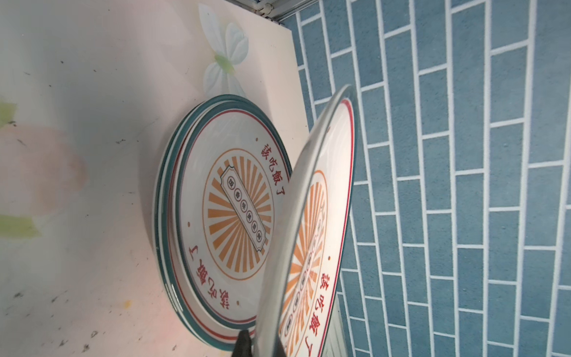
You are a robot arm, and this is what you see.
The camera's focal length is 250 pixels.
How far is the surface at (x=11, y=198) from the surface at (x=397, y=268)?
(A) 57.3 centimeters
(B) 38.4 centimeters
(A)
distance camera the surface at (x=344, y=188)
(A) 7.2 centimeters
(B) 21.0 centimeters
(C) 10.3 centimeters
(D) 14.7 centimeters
(B)
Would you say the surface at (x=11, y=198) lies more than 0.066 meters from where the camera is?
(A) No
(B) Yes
(B)
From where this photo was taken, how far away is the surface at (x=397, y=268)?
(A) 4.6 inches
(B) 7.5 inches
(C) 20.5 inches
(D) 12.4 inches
(C)
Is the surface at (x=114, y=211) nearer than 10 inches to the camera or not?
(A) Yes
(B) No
(A)
